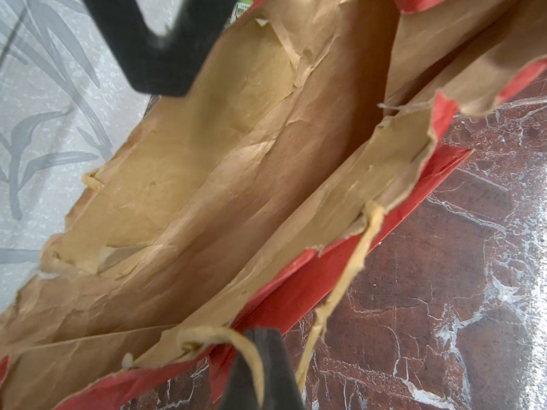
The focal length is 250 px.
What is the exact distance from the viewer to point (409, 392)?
260mm

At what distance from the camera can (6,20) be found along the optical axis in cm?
37.3

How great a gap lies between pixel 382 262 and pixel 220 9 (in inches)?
11.64

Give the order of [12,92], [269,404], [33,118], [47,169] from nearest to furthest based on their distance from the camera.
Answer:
[269,404]
[12,92]
[33,118]
[47,169]

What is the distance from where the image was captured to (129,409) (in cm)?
37.6

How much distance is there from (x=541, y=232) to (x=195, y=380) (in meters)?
0.42

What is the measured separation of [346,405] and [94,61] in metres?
0.68

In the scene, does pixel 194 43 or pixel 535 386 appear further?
pixel 535 386

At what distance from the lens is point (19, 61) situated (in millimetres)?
394

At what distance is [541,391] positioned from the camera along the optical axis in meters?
0.23

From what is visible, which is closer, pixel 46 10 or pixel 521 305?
pixel 521 305

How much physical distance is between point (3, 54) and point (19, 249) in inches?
12.15

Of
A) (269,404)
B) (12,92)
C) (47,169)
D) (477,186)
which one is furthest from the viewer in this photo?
(47,169)

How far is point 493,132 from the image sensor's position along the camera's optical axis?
288 mm

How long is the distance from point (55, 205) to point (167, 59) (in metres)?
0.57

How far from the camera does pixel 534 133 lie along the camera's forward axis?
27.3 cm

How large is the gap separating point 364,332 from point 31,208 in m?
0.58

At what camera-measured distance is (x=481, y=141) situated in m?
0.29

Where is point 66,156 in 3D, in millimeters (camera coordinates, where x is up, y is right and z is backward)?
(89, -407, -472)

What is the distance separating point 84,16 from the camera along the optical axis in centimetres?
46.2

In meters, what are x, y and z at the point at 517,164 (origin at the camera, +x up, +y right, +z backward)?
(0.039, 0.249, -0.272)

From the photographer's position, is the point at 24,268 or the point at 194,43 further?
the point at 24,268

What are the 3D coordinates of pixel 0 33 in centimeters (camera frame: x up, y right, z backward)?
(25.5, -43.3, -37.1)
